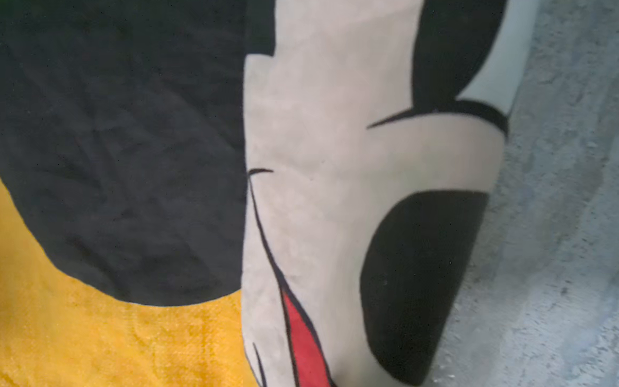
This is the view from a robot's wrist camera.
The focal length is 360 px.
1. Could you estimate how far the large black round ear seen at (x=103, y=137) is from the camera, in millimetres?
About 170 millimetres
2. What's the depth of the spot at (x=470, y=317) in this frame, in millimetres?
About 131 millimetres
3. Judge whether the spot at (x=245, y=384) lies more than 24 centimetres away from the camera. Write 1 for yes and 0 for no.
0
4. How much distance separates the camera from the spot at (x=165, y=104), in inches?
About 6 inches
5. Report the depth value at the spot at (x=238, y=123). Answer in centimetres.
About 15 centimetres
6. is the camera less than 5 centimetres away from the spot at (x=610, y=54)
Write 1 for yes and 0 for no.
0
